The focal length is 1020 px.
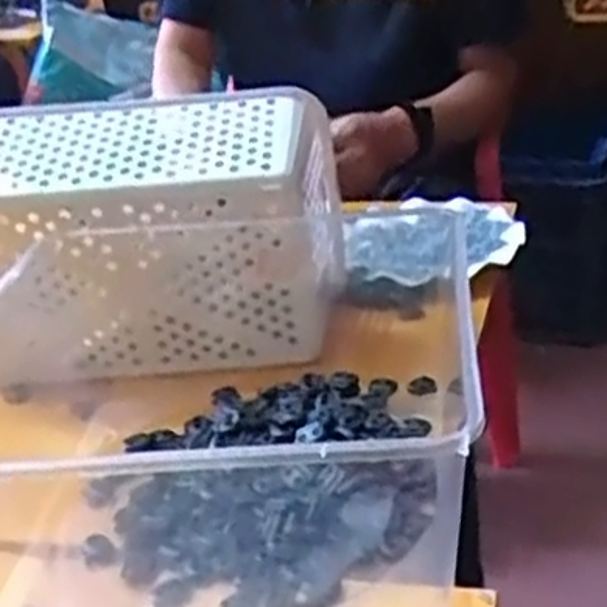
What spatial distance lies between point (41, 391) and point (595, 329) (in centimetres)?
104.0

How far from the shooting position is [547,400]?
1.668 meters

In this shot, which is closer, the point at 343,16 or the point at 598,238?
the point at 343,16

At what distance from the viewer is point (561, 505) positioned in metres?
1.374

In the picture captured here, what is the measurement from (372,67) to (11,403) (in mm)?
757

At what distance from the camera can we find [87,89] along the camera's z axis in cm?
180.1

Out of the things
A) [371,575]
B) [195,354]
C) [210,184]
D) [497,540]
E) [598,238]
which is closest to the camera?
[371,575]

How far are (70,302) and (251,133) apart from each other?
18.9cm

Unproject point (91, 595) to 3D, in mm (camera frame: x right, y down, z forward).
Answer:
(-123, 170, 611)

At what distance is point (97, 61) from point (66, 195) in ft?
3.612

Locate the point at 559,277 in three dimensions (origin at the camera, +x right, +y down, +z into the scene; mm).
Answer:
(413, -42, 1617)

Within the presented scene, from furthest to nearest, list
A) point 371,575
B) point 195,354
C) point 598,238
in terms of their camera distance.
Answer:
point 598,238 → point 195,354 → point 371,575

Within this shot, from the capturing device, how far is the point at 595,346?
164.0cm

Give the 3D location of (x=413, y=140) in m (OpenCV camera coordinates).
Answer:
(0.131, -0.193, 1.211)

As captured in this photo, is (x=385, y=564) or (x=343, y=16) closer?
(x=385, y=564)

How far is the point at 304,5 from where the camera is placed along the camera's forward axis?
1.325m

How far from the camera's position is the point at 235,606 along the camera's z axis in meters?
0.580

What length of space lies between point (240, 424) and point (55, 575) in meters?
0.157

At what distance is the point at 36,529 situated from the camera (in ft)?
2.224

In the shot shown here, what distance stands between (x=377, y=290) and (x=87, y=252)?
0.928 feet

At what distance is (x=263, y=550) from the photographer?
0.615 metres

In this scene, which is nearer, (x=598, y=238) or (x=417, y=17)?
(x=417, y=17)

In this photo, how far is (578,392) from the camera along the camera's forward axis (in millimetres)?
1663
